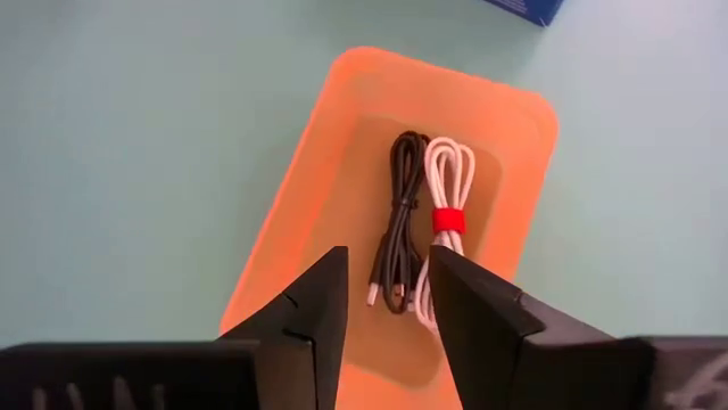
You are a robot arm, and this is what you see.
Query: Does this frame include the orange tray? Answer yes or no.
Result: Yes
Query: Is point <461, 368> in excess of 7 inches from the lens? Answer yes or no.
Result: No
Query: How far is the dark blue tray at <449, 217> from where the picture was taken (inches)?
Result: Not found
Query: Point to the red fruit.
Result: No red fruit visible
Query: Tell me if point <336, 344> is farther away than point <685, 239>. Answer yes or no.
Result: No
